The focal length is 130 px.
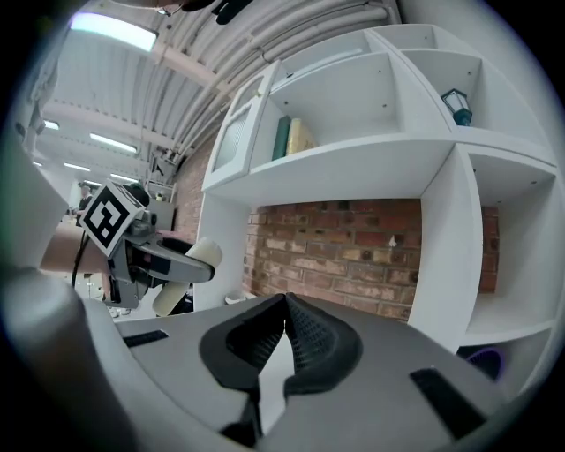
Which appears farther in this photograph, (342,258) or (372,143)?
(342,258)

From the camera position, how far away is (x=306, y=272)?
0.540 m

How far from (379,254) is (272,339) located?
46.0 cm

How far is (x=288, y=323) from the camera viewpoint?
0.306ft

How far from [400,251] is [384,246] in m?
0.056

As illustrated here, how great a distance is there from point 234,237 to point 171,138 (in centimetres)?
326.3

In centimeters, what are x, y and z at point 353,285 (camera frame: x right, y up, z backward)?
(25.1, -21.6, -42.6)

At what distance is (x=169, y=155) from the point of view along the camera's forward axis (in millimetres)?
2261

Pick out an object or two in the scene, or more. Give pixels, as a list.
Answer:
- lantern ornament (456,106)

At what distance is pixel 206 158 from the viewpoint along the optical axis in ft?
5.102

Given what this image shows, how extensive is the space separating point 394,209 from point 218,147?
0.721 meters

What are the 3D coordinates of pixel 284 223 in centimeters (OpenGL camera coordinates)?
(0.4, 0.9, -64.2)

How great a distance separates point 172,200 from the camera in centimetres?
241.1

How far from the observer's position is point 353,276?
1.418 feet

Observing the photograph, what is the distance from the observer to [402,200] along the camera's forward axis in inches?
14.52

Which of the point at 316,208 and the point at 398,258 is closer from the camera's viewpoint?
the point at 398,258

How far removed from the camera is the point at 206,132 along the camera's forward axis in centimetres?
165.2

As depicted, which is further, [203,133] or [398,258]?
[203,133]
